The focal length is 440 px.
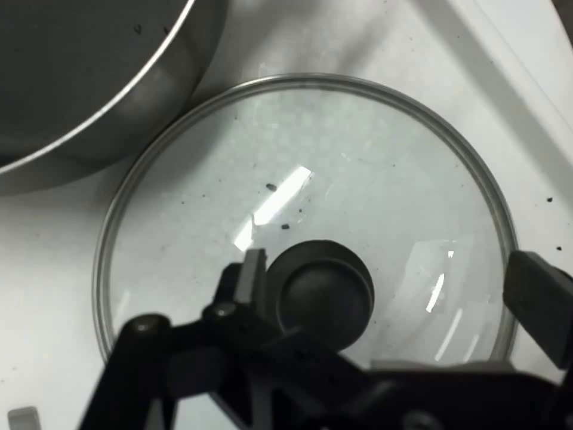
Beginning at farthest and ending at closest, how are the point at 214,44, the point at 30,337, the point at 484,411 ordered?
1. the point at 30,337
2. the point at 214,44
3. the point at 484,411

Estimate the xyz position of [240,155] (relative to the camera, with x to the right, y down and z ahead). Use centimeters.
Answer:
(-2.8, -3.6, 26.9)

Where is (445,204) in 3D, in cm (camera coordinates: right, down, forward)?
(9.9, -0.6, 26.9)

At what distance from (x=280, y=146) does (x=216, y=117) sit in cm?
4.3

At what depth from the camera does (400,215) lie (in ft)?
0.883

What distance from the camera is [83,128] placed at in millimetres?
177

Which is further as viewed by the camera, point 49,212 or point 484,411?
point 49,212

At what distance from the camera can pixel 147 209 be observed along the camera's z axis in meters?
0.268

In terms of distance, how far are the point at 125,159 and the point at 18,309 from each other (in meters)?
0.110

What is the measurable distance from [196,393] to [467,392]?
69 mm

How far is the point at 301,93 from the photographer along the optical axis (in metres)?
0.269

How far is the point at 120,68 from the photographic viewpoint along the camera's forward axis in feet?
0.898

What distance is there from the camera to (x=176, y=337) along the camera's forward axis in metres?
0.110

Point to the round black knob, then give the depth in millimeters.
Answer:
(324, 298), 206 millimeters

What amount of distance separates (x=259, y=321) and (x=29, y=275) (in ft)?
0.700

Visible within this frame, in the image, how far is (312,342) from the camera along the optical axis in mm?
97

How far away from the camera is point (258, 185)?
0.269 meters

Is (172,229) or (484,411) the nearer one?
(484,411)

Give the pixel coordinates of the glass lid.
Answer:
(330, 209)
